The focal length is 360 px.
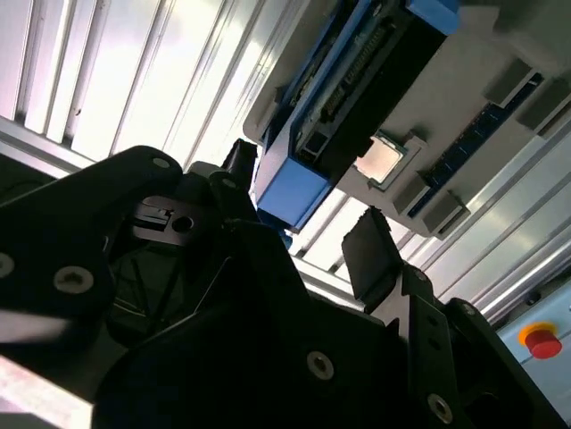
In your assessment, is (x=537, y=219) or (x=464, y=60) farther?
(x=537, y=219)

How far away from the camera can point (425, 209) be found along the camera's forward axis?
0.318m

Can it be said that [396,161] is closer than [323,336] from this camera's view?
No

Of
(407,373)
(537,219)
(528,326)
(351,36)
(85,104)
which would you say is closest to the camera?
(407,373)

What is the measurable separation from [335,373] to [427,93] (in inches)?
10.11

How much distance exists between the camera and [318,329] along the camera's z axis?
7.1cm

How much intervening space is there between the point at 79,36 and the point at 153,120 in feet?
0.256

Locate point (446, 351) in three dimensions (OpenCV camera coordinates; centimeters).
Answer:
(3.9, 3.3, 8.4)

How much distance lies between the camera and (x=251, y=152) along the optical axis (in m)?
0.141

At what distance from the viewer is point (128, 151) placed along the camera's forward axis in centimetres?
9.9

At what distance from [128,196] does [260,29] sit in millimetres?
218

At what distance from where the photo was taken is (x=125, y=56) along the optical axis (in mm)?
271

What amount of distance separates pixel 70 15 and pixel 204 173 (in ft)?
0.773

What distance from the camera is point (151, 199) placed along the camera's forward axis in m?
0.093

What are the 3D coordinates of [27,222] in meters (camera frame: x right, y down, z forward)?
(-0.048, 0.002, 0.066)

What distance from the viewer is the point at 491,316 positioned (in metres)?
0.404

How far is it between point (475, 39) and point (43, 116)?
1.132ft

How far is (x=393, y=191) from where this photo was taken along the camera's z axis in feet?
1.018

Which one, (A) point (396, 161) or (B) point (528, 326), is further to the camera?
(B) point (528, 326)

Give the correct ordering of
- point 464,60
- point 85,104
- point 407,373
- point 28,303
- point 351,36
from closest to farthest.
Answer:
1. point 28,303
2. point 407,373
3. point 351,36
4. point 464,60
5. point 85,104

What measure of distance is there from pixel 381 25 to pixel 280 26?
158mm

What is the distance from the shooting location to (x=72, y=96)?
0.288 meters

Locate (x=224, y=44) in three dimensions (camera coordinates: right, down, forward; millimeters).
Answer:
(-45, -126, 264)
